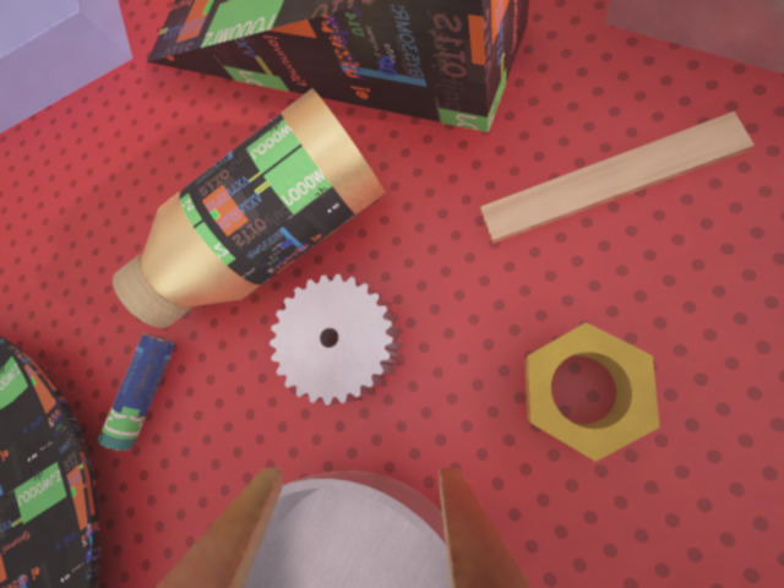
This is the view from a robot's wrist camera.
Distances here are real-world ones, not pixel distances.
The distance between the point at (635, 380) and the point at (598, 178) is 79 mm.
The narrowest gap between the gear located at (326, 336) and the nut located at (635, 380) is 48 mm.
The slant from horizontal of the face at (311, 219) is 70 degrees.
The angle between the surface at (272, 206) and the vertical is 52 degrees.
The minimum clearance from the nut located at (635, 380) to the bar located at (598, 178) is 44 mm.
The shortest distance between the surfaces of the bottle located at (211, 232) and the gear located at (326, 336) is 12 mm.
